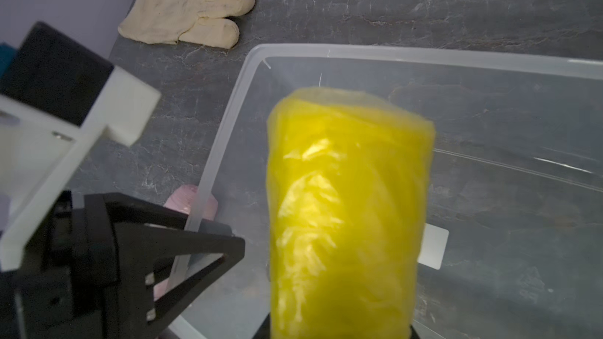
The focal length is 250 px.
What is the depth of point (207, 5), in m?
0.34
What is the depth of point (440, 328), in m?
0.19
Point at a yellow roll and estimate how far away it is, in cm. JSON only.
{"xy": [347, 218], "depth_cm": 6.0}
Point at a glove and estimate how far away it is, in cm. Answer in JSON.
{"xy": [194, 2], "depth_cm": 35.4}
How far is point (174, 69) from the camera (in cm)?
35.5
